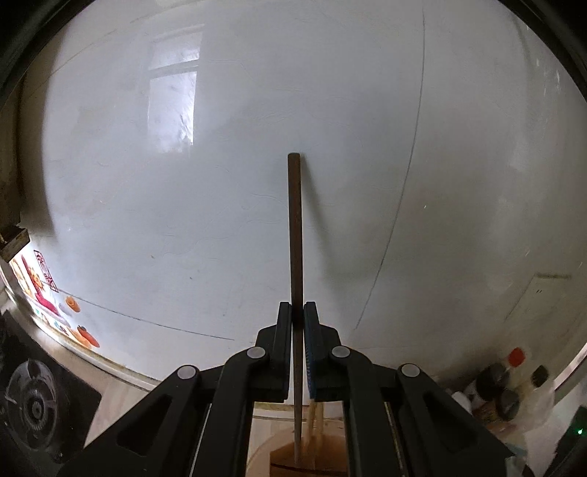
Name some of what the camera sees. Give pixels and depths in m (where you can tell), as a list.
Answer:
- round beige utensil holder (279, 461)
- dark brown chopstick (294, 228): 0.115 m
- gas hob (33, 400)

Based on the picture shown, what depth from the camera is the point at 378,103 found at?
3.77 inches

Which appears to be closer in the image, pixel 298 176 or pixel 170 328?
pixel 298 176

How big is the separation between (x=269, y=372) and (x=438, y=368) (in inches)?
12.41

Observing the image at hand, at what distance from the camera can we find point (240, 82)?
9.1 centimetres

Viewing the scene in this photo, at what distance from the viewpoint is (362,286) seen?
16.2 cm

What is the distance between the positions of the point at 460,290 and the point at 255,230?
7.42 inches

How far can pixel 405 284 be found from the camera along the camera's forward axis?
0.162 meters

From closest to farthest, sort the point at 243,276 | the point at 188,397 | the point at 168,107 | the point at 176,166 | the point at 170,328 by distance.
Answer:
the point at 188,397 → the point at 168,107 → the point at 176,166 → the point at 243,276 → the point at 170,328

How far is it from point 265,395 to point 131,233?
153mm

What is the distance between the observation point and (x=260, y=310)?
0.177m

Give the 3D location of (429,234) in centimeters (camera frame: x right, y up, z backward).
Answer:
(9.4, 1.0, -13.8)

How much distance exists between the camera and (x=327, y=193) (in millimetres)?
125

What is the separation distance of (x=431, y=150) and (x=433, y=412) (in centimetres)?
13.1

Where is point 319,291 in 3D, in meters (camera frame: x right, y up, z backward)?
(0.018, -0.032, -0.165)

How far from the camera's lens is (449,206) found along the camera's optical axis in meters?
0.125

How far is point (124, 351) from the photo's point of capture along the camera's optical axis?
0.800ft

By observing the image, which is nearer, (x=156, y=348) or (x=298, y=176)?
(x=298, y=176)
